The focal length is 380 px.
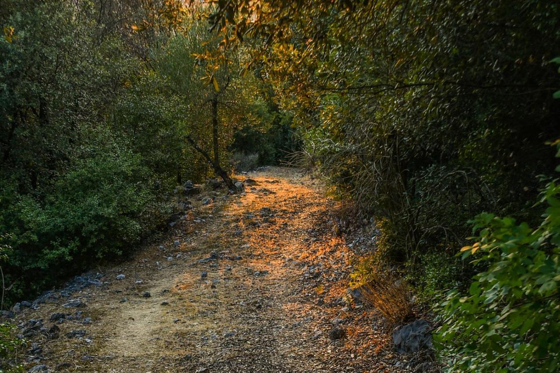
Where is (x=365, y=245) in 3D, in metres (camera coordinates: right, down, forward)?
(1.85, 1.28, 8.27)

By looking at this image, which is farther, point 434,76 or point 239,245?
point 239,245

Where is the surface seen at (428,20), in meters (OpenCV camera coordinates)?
(1.47, -1.64, 3.78)

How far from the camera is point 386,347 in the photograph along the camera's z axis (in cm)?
478

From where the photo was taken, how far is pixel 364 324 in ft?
18.0

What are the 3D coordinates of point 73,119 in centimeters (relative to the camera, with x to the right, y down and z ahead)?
(-539, -176, 997)

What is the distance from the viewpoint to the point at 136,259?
31.7ft

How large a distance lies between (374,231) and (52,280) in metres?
7.09

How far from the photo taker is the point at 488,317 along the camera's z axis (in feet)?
6.36

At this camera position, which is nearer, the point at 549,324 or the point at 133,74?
the point at 549,324

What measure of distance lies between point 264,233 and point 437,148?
6.59 m

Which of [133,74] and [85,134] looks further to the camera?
[133,74]

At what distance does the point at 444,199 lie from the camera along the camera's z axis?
4.92 metres

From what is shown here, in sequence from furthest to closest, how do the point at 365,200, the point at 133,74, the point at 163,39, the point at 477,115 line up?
the point at 163,39, the point at 133,74, the point at 365,200, the point at 477,115

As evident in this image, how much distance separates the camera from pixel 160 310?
22.0 feet

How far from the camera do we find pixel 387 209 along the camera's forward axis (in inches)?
240

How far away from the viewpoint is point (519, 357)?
1.70 metres

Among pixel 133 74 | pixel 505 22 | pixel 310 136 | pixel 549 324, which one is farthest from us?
pixel 133 74

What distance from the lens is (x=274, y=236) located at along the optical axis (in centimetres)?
1095

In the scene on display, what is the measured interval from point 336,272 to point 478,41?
16.8 feet

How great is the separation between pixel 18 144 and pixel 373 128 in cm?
827

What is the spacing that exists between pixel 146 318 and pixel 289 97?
15.6 feet

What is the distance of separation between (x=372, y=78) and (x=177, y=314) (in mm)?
4877
